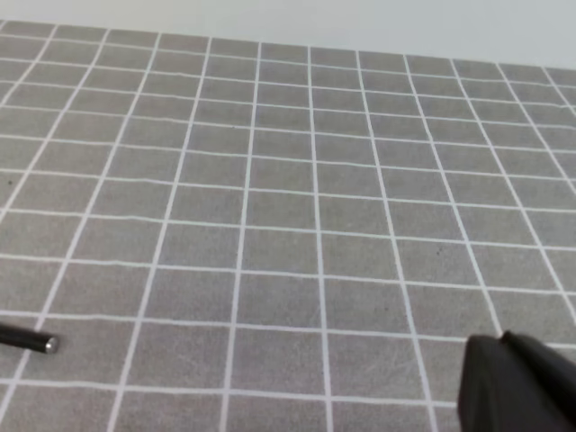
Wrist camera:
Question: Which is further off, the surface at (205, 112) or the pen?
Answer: The surface at (205, 112)

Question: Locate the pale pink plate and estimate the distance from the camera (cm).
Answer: No pale pink plate in this image

